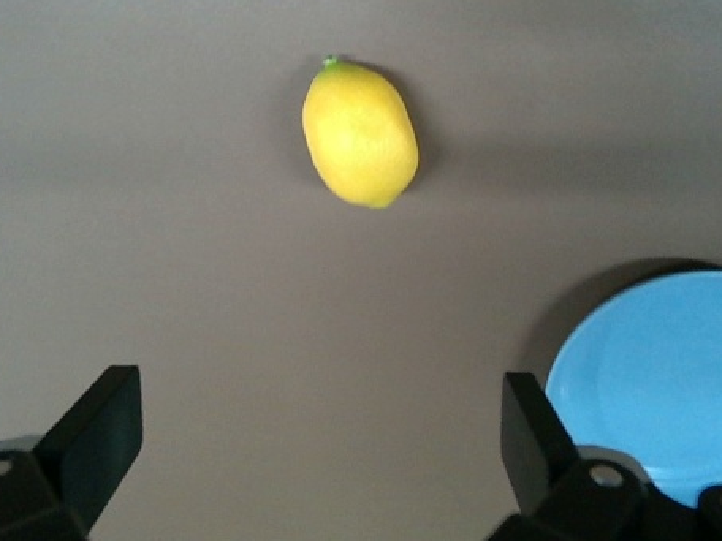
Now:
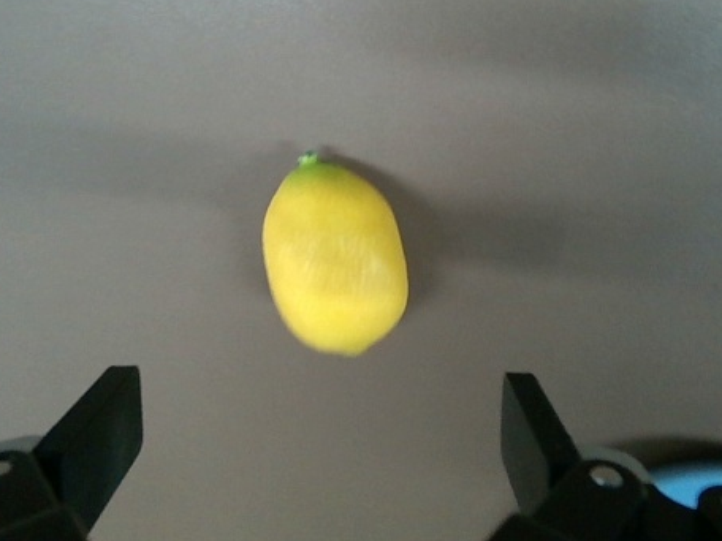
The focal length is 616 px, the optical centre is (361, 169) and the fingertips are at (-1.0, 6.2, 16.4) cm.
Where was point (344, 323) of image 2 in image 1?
[370, 177]
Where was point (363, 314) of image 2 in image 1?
[384, 168]
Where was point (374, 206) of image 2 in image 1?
[384, 86]
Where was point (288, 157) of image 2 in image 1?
[315, 65]
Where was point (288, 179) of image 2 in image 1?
[317, 76]
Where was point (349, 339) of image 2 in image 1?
[375, 191]
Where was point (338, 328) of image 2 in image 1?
[365, 182]
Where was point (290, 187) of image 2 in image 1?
[320, 81]
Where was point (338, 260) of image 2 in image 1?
[361, 126]
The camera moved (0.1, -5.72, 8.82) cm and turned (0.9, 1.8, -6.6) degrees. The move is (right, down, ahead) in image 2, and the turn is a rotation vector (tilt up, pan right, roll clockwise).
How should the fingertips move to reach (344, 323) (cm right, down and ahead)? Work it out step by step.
In image 1: (370, 177)
Lens distortion: small
Corrected for the turn = (370, 177) rotated by (-0.9, -1.8, 6.6) degrees = (349, 187)
Disparity in y = 187 - 323 = -136 px
Pixels from centre = 187 - 169 = 18 px
Depth = (focal length * move down - pixels from centre * move ahead) / disparity = (616 * (-5.72) - 18 * 8.82) / (-136) = (-3523.52 - 158.76) / (-136) = -3682.28 / (-136) = 27.1 cm
Right of the camera = (x - centre x) * depth / focal length = (344 - 361) * 27.1 / 616 = -0.7 cm
Down from the camera = (y - centre y) * depth / focal length = (323 - 169) * 27.1 / 616 = 6.8 cm
From the fingertips = (right, down, depth) - fingertips = (-0.7, 6.8, 27.1) - (-1.0, 6.2, 16.4) = (0.3, 0.6, 10.7) cm
Between the fingers? no
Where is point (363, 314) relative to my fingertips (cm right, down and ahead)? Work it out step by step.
In image 1: (384, 168)
Lens distortion: small
Corrected for the turn = (384, 168) rotated by (-0.9, -1.8, 6.6) degrees = (364, 179)
Disparity in y = 179 - 314 = -135 px
Pixels from centre = 179 - 169 = 10 px
Depth = (focal length * move down - pixels from centre * move ahead) / disparity = (616 * (-5.72) - 10 * 8.82) / (-135) = (-3523.52 - 88.2) / (-135) = -3611.72 / (-135) = 26.8 cm
Right of the camera = (x - centre x) * depth / focal length = (363 - 361) * 26.8 / 616 = 0.1 cm
Down from the camera = (y - centre y) * depth / focal length = (314 - 169) * 26.8 / 616 = 6.3 cm
From the fingertips = (right, down, depth) - fingertips = (0.1, 6.3, 26.8) - (-1.0, 6.2, 16.4) = (1.1, 0.1, 10.4) cm
Between the fingers? no
